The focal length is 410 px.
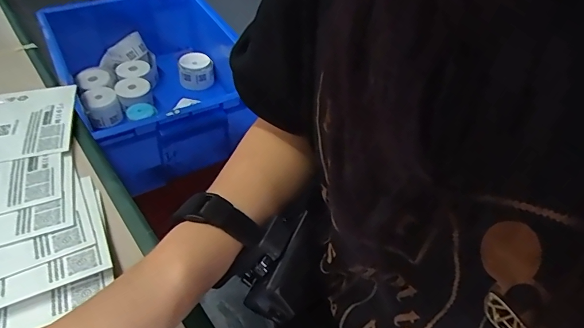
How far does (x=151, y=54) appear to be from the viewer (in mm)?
893

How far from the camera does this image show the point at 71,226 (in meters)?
0.28

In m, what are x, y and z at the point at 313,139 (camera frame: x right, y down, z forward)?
(0.016, -0.018, 0.306)

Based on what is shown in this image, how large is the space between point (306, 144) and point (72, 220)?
6.89 inches

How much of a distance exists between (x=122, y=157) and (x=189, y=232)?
1.397ft

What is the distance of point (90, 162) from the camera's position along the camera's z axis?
35.8 centimetres

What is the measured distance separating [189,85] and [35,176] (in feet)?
1.88

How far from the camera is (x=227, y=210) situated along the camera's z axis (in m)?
0.26

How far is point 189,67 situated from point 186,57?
0.146 feet

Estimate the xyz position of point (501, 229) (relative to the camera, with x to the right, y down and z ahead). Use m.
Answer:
(0.080, 0.025, 0.158)

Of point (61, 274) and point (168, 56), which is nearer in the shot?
point (61, 274)

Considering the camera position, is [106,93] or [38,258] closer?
[38,258]

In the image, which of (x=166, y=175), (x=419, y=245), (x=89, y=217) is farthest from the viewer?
(x=166, y=175)

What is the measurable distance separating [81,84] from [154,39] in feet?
0.59

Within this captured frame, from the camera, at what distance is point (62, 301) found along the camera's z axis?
249 millimetres

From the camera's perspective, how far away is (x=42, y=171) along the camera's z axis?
324mm

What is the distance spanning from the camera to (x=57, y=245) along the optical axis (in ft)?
0.89

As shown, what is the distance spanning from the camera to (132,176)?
0.66m

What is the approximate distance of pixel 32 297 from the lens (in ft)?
0.80

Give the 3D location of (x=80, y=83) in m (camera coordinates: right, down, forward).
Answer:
(-0.416, -0.158, 0.813)

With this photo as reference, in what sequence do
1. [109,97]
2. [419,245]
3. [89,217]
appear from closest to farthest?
[419,245]
[89,217]
[109,97]
